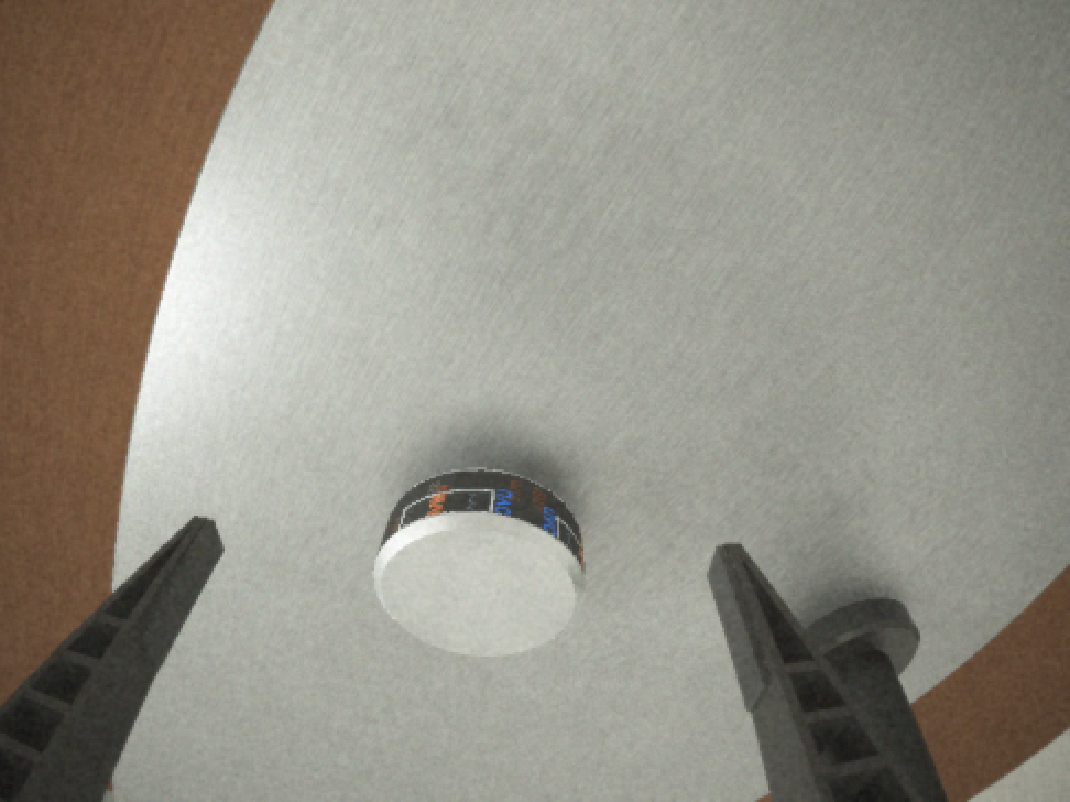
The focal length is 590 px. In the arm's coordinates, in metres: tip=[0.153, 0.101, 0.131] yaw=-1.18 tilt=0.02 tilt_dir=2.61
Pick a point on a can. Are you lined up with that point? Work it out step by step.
Can: pixel (481, 562)
Spot straight below the gripper: (496, 318)
Gap right in the image ≈ -0.003 m
Gap up in the image ≈ -0.082 m
Image right, in the arm's axes = (cos(yaw), sin(yaw)) = (cos(-1.18), sin(-1.18)) = (0.381, -0.925)
Image up, in the arm's axes = (-sin(yaw), cos(yaw)) = (0.925, 0.381)
Move = gap right · image right + gap up · image up = -0.003 · (0.381, -0.925) + (-0.082) · (0.925, 0.381) = (-0.077, -0.028) m
New position = tip + move = (0.153, 0.101) + (-0.077, -0.028) = (0.076, 0.073) m
Distance to move = √((-0.077)² + (-0.028)²) = 0.082 m
Lined up (within 0.02 m)? 0.082 ≥ 0.02, so no
